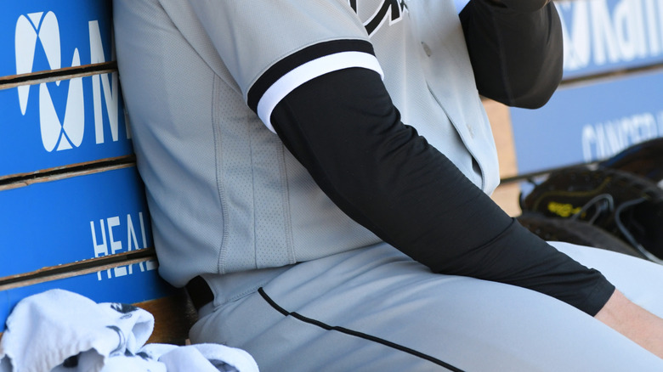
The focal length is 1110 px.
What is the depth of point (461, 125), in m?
1.363
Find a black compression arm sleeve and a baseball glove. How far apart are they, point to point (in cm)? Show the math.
Black compression arm sleeve: pixel (416, 191), depth ≈ 119.0 cm
Baseball glove: pixel (575, 233), depth ≈ 176.7 cm
Gap in the image plane ≈ 30.4 cm
Depth gap = 176.7 - 119.0 = 57.7 cm
Straight-line distance = sqrt(gap in the image plane^2 + depth gap^2) = sqrt(30.4^2 + 57.7^2) = 65.2 cm
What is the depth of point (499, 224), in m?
1.218
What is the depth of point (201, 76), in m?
1.251
